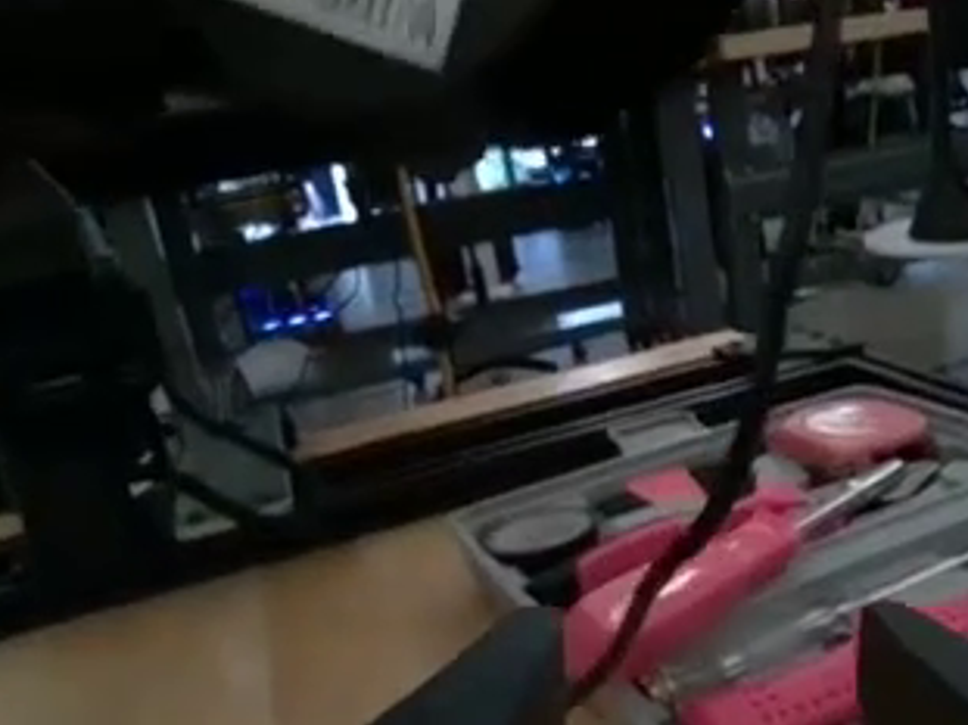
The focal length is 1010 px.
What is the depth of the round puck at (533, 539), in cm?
37.2
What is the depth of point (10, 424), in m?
0.39
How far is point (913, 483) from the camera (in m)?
0.37
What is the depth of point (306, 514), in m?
0.44
